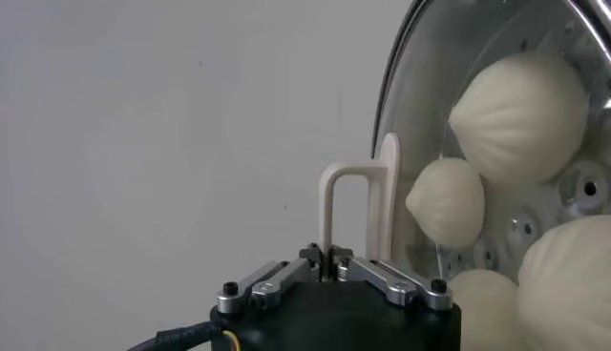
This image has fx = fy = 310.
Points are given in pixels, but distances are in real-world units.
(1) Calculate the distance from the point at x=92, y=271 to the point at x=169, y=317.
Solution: 15.5 cm
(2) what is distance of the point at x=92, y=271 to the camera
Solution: 54.0 cm
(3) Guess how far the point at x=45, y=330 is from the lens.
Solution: 55.7 cm
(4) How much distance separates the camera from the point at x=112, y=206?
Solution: 52.2 cm
